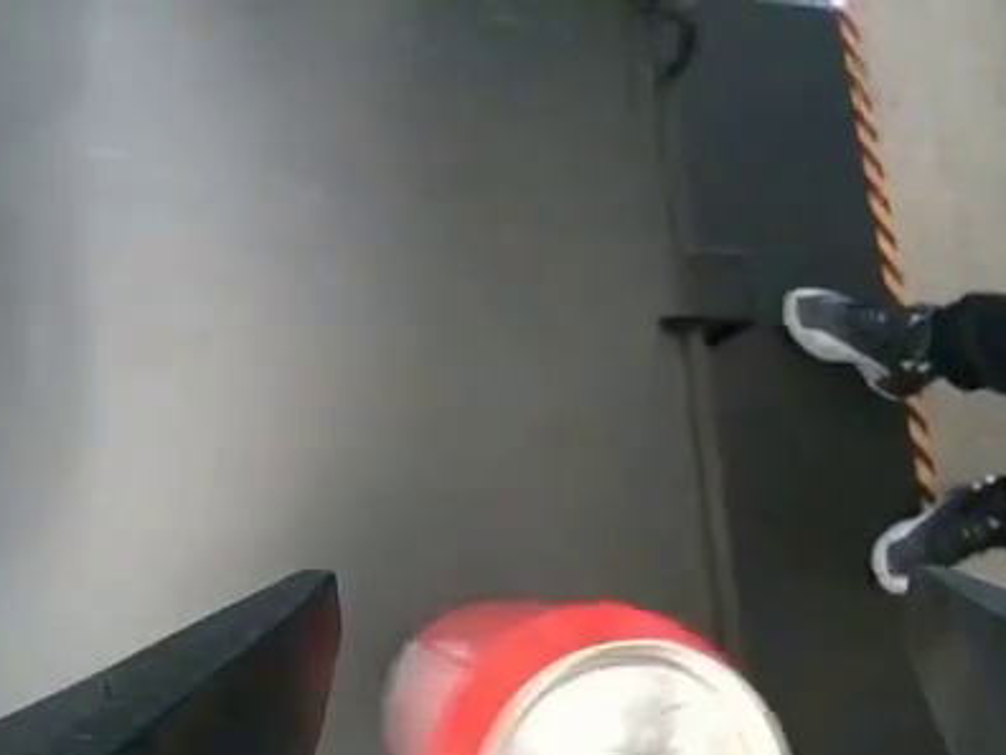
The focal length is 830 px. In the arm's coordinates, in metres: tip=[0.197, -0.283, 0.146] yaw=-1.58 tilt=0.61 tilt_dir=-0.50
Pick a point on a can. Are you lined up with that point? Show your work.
Can: pixel (580, 733)
Going straight down, the gripper lands at: (552, 612)
Offset right in the image: about 0.003 m
Offset up in the image: about -0.019 m
Image right, in the arm's axes = (cos(yaw), sin(yaw)) = (cos(-1.58), sin(-1.58)) = (-0.009, -1.000)
Image up, in the arm's axes = (-sin(yaw), cos(yaw)) = (1.000, -0.009)
Move = offset right * image right + offset up * image up = 0.003 * (-0.009, -1.000) + (-0.019) * (1.000, -0.009) = (-0.019, -0.003) m
Goal = tip + move = (0.197, -0.283) + (-0.019, -0.003) = (0.178, -0.286) m
Length of the move = sqrt((-0.019)^2 + (-0.003)^2) = 0.019 m
Lined up (within 0.02 m)? 0.019 < 0.02, so yes
